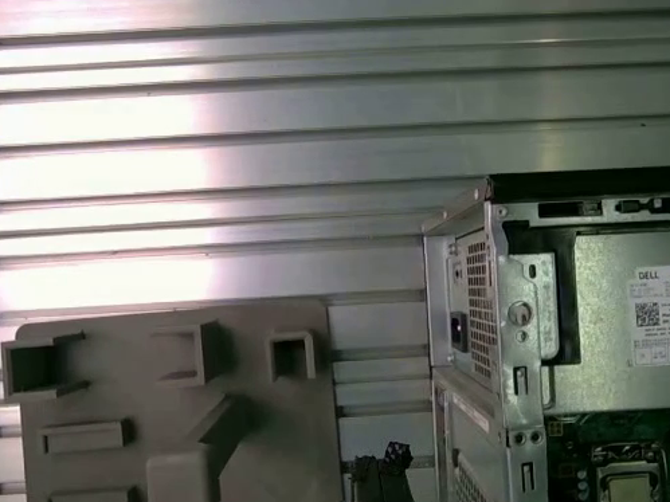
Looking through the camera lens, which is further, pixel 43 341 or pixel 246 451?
pixel 246 451

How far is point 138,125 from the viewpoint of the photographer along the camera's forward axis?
38.7 cm

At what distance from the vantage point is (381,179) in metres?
0.384

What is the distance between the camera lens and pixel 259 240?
1.252ft

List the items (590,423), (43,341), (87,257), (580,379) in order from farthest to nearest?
(87,257) → (590,423) → (43,341) → (580,379)

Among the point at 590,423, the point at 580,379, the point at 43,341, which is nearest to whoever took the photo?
the point at 580,379

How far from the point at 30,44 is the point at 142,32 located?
8.2 centimetres

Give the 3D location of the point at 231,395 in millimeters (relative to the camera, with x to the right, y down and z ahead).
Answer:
(-72, 101, 367)

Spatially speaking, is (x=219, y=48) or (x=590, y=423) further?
(x=219, y=48)

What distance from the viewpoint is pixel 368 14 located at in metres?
0.392

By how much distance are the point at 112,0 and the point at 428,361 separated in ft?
1.137

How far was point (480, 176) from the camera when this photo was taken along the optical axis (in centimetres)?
38.4

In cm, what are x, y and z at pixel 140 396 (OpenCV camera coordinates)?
(-13.5, 10.1, 36.7)

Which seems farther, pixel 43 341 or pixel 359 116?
pixel 359 116

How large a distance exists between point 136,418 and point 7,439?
0.312 feet

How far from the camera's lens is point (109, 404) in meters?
0.366

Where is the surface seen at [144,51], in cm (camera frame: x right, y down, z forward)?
(-13.8, -14.4, 39.0)

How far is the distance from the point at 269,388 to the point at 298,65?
9.15 inches

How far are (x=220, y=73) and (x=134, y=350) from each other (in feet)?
0.680

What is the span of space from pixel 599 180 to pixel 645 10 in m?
0.264

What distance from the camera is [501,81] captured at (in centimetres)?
38.9

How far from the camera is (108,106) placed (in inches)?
15.28

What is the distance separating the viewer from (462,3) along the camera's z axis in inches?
15.43
